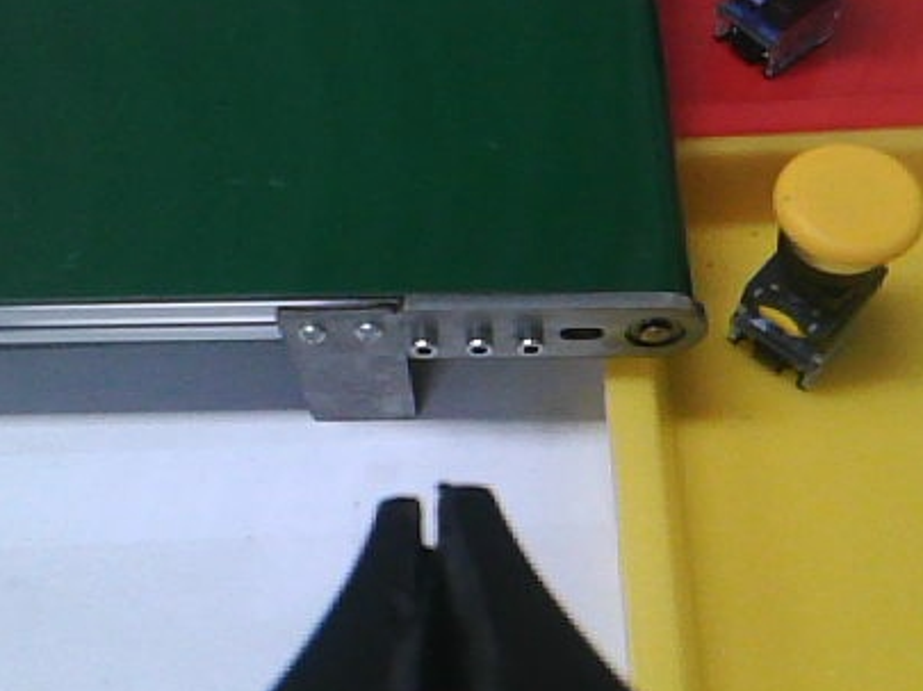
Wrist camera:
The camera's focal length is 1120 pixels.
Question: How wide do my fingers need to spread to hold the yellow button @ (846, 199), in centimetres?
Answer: 3.8

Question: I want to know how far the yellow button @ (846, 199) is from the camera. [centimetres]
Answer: 29.6

